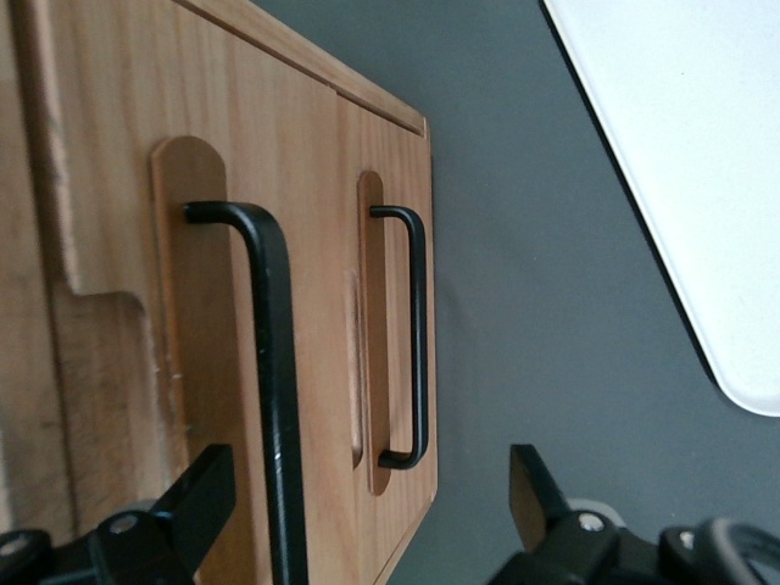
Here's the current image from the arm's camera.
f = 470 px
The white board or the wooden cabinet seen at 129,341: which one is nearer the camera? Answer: the wooden cabinet
